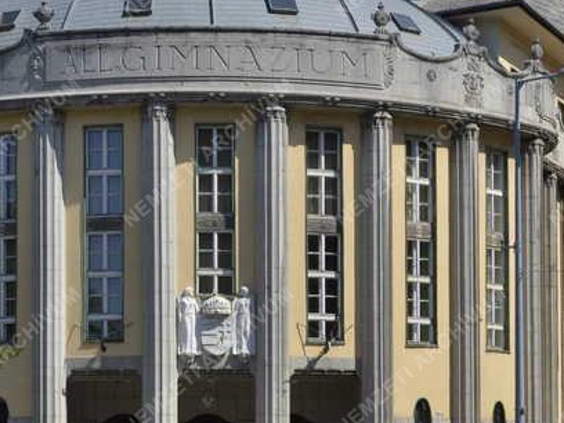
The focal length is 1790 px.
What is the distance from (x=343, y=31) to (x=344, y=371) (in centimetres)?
937

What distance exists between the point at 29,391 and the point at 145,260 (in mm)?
4863

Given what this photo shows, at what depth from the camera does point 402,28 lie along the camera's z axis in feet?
175

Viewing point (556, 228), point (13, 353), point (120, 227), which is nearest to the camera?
point (13, 353)

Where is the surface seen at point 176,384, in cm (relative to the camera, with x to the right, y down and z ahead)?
(-286, 470, 4833)

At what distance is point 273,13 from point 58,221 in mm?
8842

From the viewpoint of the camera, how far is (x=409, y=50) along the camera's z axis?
5053cm

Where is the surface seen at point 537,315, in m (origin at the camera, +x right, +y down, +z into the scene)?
(8.07, 3.32, 57.25)

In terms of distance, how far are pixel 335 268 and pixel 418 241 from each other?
2.86 metres

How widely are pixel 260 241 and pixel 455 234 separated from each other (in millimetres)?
6290

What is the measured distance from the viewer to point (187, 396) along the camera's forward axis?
51099mm

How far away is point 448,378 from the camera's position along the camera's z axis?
5119cm

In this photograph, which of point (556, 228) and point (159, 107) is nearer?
point (159, 107)

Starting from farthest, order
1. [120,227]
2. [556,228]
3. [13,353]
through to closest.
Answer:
[556,228] → [120,227] → [13,353]

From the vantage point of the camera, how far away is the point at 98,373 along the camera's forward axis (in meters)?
49.1

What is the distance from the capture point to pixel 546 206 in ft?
195

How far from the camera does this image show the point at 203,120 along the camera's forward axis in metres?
49.4

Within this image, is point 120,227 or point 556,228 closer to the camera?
point 120,227

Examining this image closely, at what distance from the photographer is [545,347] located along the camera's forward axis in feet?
193

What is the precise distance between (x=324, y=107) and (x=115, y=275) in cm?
738

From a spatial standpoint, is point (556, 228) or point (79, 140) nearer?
point (79, 140)

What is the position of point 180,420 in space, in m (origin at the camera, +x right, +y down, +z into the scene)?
(-2.92, 6.02, 51.28)

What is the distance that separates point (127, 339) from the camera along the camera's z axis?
48.7 metres
